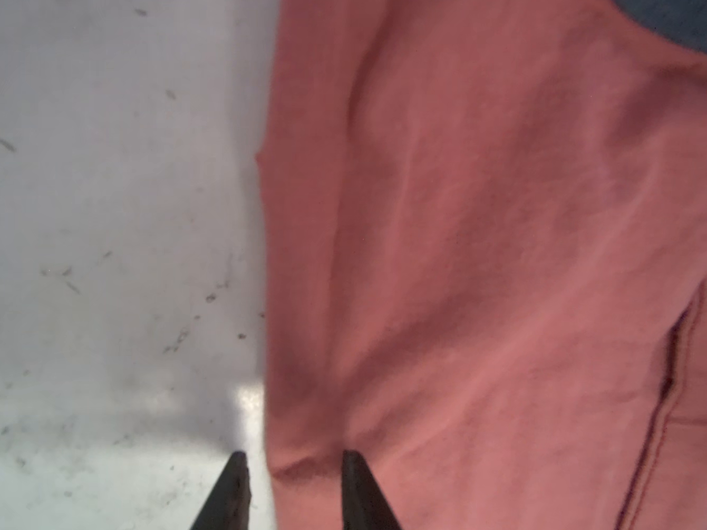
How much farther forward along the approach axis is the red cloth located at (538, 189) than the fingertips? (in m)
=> Around 0.025 metres to go.
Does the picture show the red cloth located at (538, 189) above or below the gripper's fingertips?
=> The red cloth located at (538, 189) appears above the gripper's fingertips in the picture.
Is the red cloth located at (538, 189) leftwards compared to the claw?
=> no
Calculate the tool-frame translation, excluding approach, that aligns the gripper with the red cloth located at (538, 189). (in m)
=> Move 0.059 metres to the right and 0.065 metres up.
